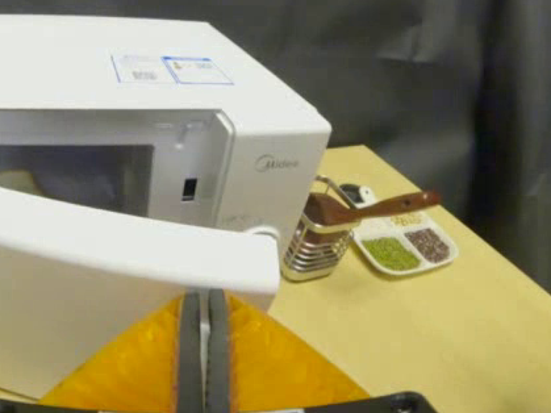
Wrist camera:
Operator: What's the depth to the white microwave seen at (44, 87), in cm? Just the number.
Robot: 23.4
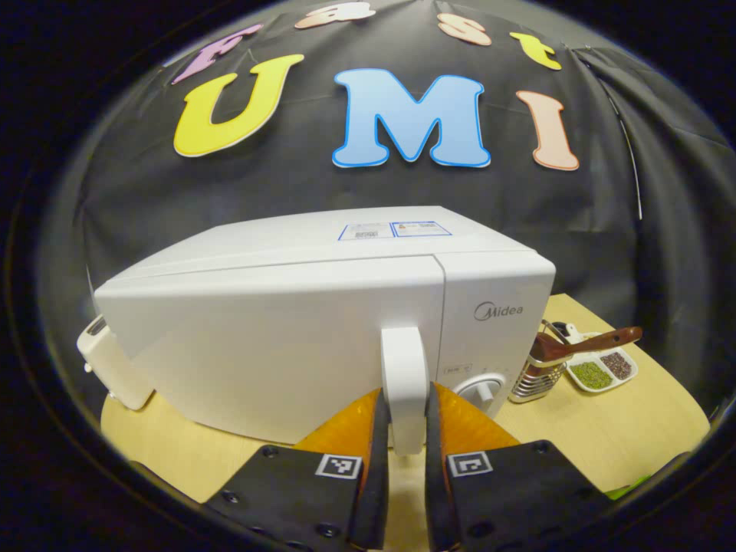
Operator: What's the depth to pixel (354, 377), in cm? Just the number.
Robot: 14.0
